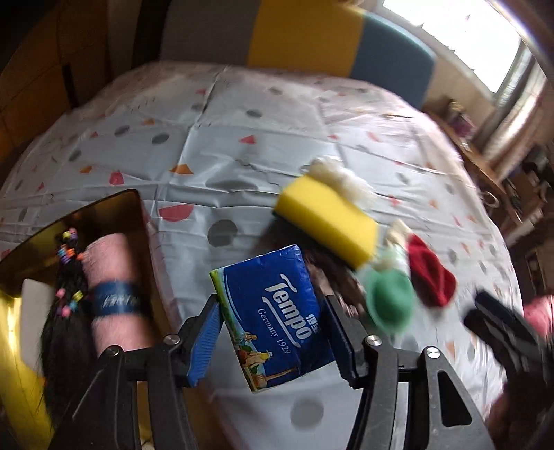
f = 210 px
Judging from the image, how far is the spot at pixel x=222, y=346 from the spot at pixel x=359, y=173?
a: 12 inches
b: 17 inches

a

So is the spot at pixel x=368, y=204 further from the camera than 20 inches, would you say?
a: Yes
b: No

b

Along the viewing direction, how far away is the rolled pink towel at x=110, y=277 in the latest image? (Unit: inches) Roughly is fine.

5 inches

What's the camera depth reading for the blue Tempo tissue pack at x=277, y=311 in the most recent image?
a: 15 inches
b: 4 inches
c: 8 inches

b

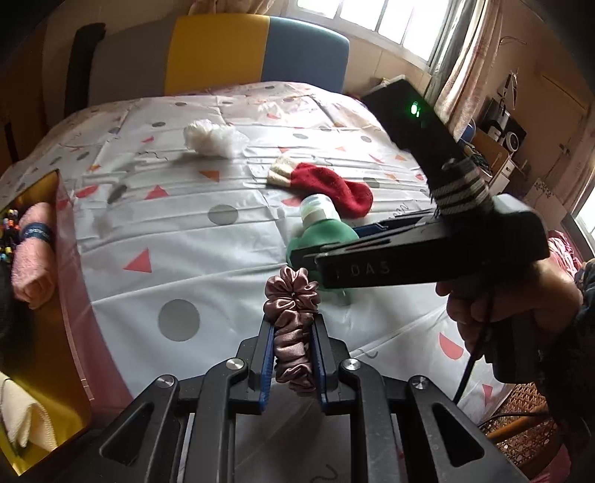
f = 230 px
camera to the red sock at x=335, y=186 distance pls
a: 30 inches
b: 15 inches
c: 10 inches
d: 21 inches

c

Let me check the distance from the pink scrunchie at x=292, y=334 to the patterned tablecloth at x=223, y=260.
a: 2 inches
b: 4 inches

b

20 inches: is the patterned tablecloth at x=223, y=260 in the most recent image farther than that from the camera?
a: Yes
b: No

b

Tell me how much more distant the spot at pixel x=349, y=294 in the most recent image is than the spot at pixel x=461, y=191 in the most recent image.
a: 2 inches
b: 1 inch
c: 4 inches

c

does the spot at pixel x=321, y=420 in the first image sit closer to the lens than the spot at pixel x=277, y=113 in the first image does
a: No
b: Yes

b

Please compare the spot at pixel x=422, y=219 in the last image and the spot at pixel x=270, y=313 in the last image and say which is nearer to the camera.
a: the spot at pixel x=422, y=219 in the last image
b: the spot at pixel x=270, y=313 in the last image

b

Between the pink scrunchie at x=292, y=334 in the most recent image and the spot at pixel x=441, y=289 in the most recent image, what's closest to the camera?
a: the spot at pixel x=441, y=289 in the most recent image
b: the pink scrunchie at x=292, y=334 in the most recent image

b

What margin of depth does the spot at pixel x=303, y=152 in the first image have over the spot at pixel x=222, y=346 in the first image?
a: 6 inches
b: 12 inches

a

